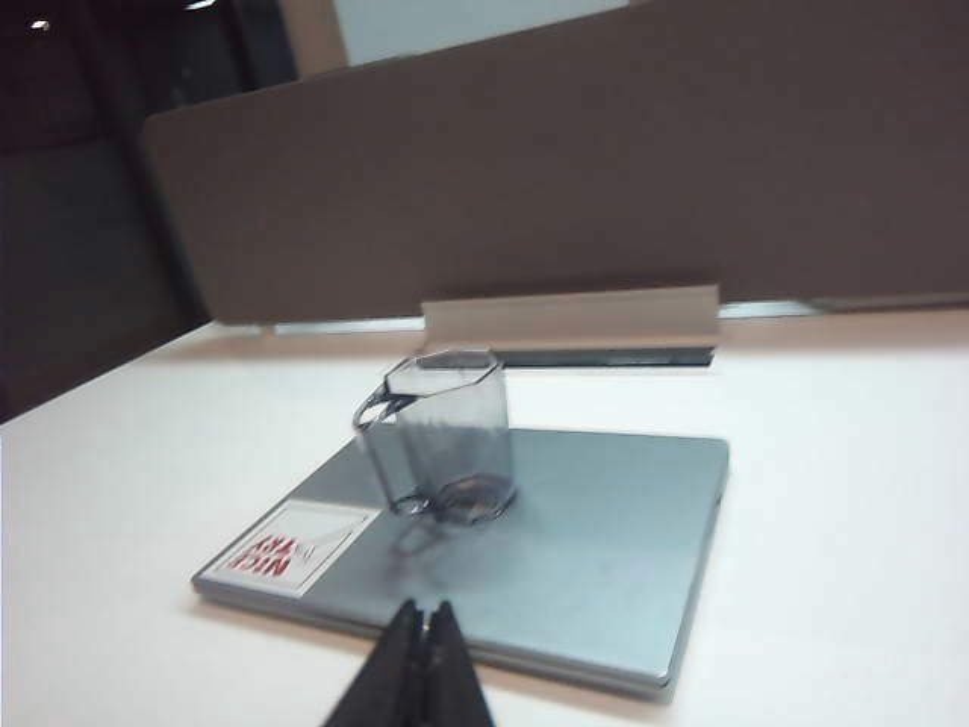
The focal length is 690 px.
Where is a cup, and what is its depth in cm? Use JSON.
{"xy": [432, 430], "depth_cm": 43.6}
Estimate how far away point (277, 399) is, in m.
0.816
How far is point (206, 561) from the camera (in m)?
0.524
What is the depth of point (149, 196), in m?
2.521
